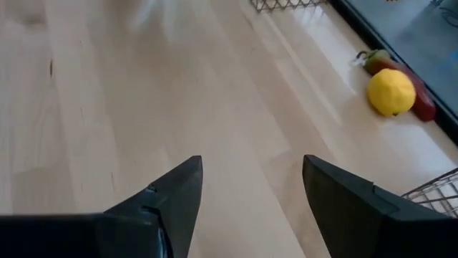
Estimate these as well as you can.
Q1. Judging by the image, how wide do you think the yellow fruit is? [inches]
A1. 2.5

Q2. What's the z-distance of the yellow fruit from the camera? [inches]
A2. 12.0

